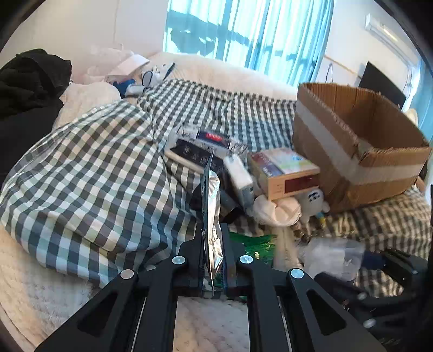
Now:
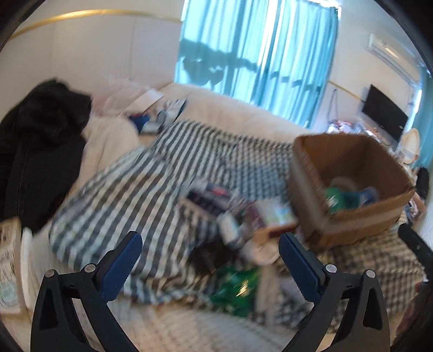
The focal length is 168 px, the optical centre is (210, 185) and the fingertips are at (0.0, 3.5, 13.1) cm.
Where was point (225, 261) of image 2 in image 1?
[230, 223]
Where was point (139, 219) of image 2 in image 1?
[110, 171]
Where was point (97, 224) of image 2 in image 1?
[53, 179]
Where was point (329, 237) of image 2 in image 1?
[355, 191]
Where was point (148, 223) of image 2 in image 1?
[121, 177]
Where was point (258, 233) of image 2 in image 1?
[274, 180]
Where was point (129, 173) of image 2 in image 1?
[100, 119]
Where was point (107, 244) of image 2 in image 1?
[60, 203]
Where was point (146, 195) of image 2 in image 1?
[120, 142]
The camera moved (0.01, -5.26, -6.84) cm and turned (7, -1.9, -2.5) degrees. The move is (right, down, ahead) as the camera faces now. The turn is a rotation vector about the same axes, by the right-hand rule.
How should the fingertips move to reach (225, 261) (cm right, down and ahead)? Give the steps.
In image 1: (230, 223)
Lens distortion: too large to triangulate
Estimated depth ≈ 25.4 cm
Right of the camera ≈ 2.6 cm
Down from the camera ≈ 12.4 cm
Offset = (right, down, depth) - fingertips = (2.6, 12.4, 25.4) - (0.0, 3.5, 13.1) = (2.6, 8.9, 12.3) cm
Between the fingers? no
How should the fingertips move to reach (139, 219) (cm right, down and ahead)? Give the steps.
In image 1: (110, 171)
Lens distortion: too large to triangulate
Estimated depth ≈ 24.3 cm
Right of the camera ≈ -11.0 cm
Down from the camera ≈ 5.2 cm
Offset = (right, down, depth) - fingertips = (-11.0, 5.2, 24.3) - (0.0, 3.5, 13.1) = (-11.0, 1.7, 11.2) cm
Between the fingers? no
